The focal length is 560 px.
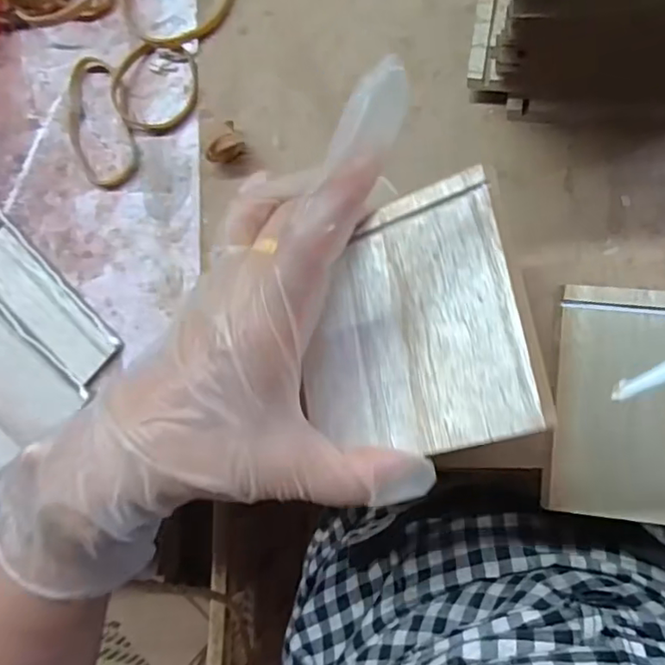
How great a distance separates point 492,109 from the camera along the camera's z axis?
0.278m

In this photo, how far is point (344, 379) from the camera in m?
0.245

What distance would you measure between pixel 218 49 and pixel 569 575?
0.341 m

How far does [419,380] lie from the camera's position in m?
0.223

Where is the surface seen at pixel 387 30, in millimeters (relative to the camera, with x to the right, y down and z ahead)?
(31, -159, 298)

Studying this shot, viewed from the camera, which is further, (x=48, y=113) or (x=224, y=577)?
(x=224, y=577)

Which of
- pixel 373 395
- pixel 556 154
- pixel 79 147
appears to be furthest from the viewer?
pixel 79 147

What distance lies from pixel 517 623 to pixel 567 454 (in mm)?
86

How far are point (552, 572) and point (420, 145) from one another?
0.234m

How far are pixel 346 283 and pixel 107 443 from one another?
0.114 metres

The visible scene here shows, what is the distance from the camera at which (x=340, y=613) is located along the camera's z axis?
336 mm

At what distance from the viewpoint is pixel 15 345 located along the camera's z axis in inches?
13.37

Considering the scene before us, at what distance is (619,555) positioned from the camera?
0.940ft

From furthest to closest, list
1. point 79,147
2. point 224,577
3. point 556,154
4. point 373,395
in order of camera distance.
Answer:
point 224,577 → point 79,147 → point 556,154 → point 373,395

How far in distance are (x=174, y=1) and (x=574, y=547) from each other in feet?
1.249

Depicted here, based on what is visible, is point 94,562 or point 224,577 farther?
point 224,577

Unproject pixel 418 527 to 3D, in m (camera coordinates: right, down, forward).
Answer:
(0.055, 0.121, 0.340)

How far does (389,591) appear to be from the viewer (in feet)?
1.037

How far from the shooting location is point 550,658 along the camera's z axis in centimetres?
20.7

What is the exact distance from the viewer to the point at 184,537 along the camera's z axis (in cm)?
75.5

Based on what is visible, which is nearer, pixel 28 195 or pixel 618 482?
pixel 618 482

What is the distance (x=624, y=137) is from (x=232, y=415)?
0.222 metres

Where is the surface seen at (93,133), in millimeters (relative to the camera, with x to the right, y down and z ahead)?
(-133, -113, 344)
